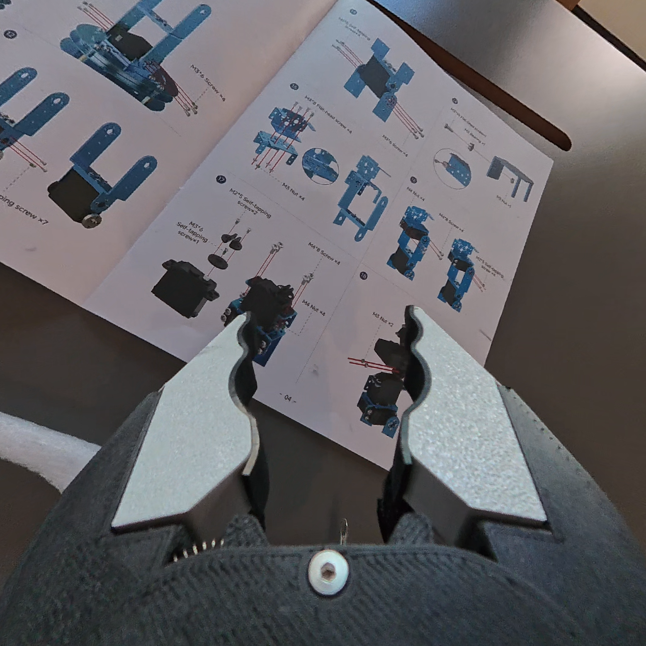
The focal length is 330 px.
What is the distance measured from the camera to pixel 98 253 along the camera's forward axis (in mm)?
163

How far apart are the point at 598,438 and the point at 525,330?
9.4 cm

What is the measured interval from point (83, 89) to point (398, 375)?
0.710 feet

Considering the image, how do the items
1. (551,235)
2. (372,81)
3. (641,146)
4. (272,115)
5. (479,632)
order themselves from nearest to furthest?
(479,632) → (272,115) → (372,81) → (551,235) → (641,146)

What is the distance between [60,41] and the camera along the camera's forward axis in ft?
0.581

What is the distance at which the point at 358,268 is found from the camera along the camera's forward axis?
8.06 inches

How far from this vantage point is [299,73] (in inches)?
8.87

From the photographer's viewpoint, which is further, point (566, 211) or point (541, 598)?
point (566, 211)

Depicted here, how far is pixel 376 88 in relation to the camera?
0.242m

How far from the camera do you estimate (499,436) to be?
0.074 metres

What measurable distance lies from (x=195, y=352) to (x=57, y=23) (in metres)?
0.178

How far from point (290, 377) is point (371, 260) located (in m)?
0.089

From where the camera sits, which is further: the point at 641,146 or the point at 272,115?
the point at 641,146

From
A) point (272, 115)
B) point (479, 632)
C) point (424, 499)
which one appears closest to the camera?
point (479, 632)

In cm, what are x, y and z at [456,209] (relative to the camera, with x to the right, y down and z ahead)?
(9.6, -8.0, 24.0)

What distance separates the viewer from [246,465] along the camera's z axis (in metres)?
0.070

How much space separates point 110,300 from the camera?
16.1 cm

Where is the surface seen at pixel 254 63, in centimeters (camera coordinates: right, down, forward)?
(-4.1, -15.5, 21.2)

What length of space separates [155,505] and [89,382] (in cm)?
11.6

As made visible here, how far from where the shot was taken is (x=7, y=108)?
6.39 inches

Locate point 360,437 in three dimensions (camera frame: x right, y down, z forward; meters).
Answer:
(0.021, 0.064, 0.180)

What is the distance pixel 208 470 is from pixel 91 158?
169 millimetres

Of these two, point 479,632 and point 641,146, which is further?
point 641,146
